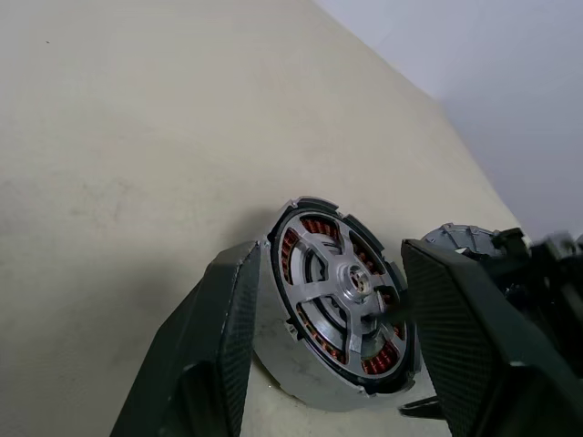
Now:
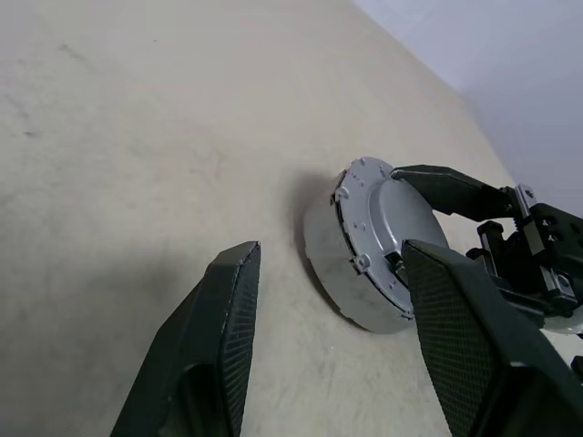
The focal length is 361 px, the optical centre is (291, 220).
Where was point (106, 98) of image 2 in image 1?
out of view
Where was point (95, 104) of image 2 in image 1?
out of view
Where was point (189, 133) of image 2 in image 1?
[100, 153]
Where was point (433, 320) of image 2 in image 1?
on the gripper
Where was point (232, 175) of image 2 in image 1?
[156, 203]
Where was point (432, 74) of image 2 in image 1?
[404, 80]
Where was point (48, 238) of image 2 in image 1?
out of view
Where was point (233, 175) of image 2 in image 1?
[157, 203]
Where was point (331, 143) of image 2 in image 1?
[287, 158]
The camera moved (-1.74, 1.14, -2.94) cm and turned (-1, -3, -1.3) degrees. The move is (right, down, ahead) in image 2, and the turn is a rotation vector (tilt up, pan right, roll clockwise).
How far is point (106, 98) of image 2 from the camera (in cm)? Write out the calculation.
Match in image 1: out of view, so can't triangulate
Estimated depth ≈ 14.3 cm
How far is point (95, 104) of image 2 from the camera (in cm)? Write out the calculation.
Match in image 1: out of view, so can't triangulate
Estimated depth ≈ 13.8 cm
